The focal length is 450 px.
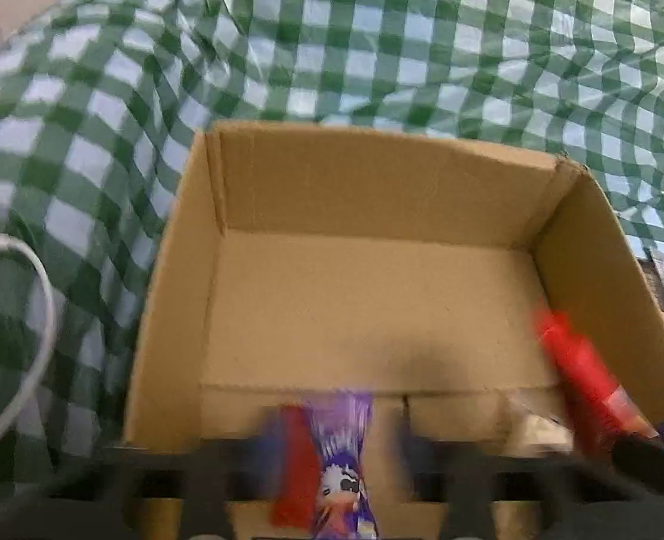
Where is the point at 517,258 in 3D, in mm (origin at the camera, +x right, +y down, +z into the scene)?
(157, -12, 356)

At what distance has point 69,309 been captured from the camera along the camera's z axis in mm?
227

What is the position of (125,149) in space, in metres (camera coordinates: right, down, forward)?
(-0.157, -0.094, 0.306)

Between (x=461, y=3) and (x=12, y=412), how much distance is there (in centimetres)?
55.8

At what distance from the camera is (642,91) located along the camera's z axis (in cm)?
45.2

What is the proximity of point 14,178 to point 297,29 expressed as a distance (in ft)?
1.214

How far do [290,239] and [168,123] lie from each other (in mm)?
182

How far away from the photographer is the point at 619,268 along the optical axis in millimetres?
251

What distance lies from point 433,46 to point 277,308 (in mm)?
371

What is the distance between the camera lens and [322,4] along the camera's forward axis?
0.451 meters

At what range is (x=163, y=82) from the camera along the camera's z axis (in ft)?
1.230

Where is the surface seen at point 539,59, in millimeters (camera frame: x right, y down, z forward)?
(238, -251, 439)

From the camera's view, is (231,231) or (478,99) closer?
(231,231)

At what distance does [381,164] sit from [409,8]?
288 mm

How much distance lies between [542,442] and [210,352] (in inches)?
8.60

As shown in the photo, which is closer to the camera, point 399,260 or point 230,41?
point 399,260

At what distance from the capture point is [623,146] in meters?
0.479

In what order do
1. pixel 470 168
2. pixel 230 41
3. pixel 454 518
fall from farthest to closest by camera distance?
pixel 230 41 > pixel 470 168 > pixel 454 518

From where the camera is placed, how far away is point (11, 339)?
181mm

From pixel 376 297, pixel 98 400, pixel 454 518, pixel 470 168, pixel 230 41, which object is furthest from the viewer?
pixel 230 41

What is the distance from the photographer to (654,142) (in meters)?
0.480

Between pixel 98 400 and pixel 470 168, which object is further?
pixel 470 168

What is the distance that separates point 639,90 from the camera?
0.450 meters
